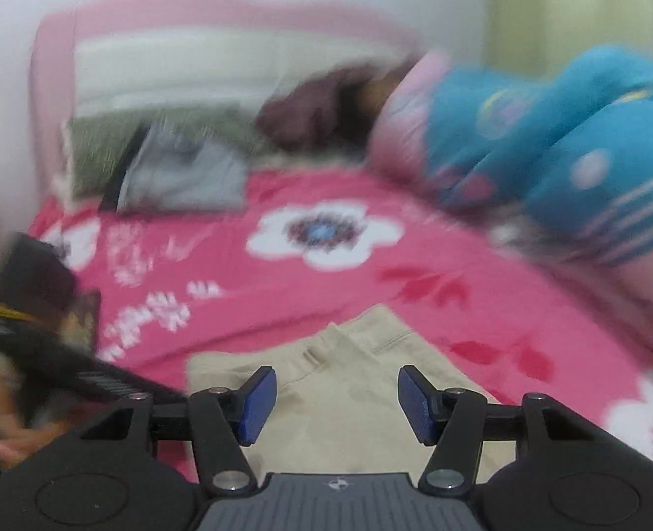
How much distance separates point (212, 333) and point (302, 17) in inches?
46.80

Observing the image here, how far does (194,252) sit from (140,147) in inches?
12.89

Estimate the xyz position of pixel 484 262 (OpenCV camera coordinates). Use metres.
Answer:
(0.244, -0.006, 0.532)

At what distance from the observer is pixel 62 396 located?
179 mm

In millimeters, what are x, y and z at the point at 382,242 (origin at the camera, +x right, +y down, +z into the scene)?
(88, -36, 575)

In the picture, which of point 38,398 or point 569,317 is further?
point 569,317

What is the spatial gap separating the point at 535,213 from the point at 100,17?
1.194m

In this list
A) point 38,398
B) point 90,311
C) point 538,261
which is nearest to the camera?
point 38,398

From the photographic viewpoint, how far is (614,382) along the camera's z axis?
0.969 feet

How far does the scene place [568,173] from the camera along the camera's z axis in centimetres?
43.2

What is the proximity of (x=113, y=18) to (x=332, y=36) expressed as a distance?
30.36 inches

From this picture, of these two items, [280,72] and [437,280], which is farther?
[280,72]

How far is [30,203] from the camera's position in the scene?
78.8 centimetres

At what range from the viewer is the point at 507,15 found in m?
1.643

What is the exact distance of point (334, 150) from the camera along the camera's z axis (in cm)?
103.5

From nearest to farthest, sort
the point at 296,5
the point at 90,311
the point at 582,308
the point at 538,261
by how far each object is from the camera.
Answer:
the point at 90,311 < the point at 582,308 < the point at 538,261 < the point at 296,5

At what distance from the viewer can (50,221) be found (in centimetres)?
60.5

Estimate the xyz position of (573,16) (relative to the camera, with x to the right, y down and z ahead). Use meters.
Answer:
(1.323, -1.393, 1.306)

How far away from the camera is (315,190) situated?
2.578ft

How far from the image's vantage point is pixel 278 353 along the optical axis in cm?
30.3

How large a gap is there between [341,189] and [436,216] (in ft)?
0.736

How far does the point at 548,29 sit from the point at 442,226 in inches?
71.66
